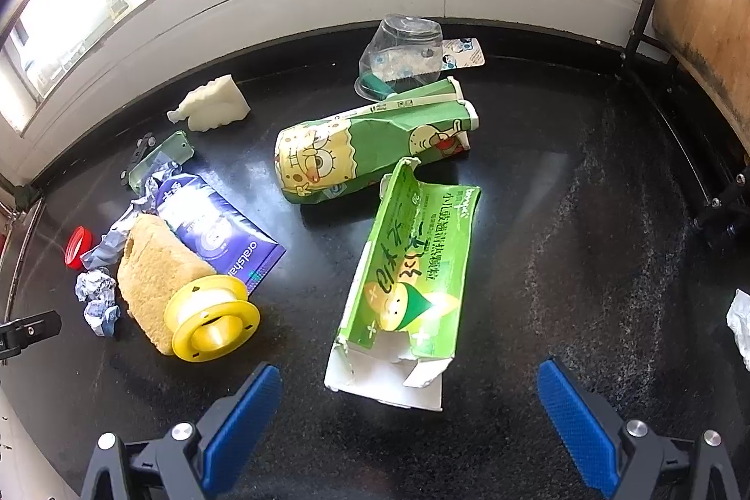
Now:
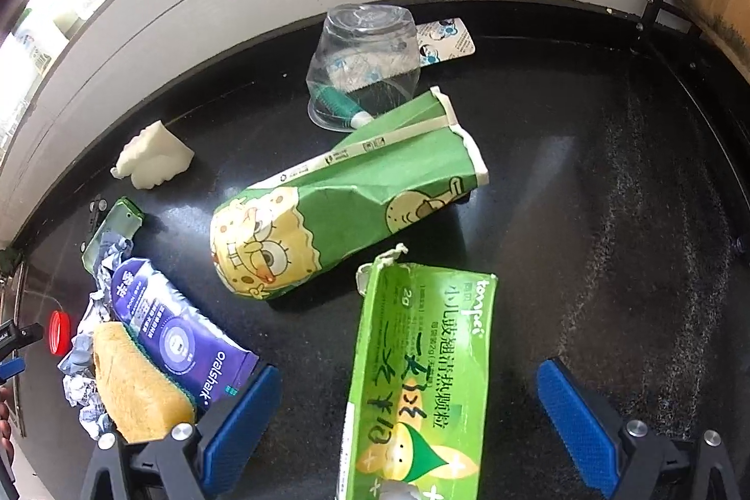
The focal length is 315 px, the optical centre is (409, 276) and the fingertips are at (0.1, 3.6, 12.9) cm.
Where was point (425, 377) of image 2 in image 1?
[423, 248]
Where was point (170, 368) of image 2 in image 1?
[202, 254]
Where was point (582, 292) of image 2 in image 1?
[548, 226]
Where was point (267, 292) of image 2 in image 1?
[309, 191]
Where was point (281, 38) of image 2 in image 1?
[336, 33]
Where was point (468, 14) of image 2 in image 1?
[483, 36]
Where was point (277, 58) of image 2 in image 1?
[329, 52]
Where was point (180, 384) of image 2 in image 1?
[210, 264]
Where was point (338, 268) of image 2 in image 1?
[364, 190]
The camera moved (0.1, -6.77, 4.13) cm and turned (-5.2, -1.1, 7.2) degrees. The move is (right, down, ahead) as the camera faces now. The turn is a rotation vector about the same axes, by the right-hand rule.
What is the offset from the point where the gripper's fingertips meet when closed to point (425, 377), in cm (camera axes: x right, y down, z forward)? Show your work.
Same point in image 1: (423, 248)
Lens distortion: small
Without the rotation = (423, 248) rotated by (5.2, 1.1, -7.2) degrees = (424, 217)
Shift in y = 217 − 377 = -160 px
Pixels from centre = 217 − 276 = -59 px
Depth = (focal length × move down − pixels from centre × move ahead) ÷ shift = (315 × (-6.77) − (-59) × 4.13) ÷ (-160) = (-2132.55 − (-243.67)) ÷ (-160) = -1888.88 ÷ (-160) = 11.8 cm
Right of the camera = (x − centre x) × depth ÷ focal length = (425 − 409) × 11.8 ÷ 315 = 0.6 cm
Down from the camera = (y − centre y) × depth ÷ focal length = (377 − 276) × 11.8 ÷ 315 = 3.8 cm
From the fingertips = (right, down, depth) − fingertips = (0.6, 3.8, 11.8) − (0.1, 3.6, 12.9) = (0.5, 0.2, -1.1) cm
Between the fingers? yes
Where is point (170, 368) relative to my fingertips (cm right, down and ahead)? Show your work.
Same point in image 1: (202, 254)
Lens distortion: too large to triangulate
Estimated depth ≈ 14.1 cm
Right of the camera ≈ -14.2 cm
Down from the camera ≈ 5.5 cm
From the fingertips = (right, down, depth) − fingertips = (-14.2, 5.5, 14.1) − (0.1, 3.6, 12.9) = (-14.3, 1.9, 1.2) cm
Between the fingers? no
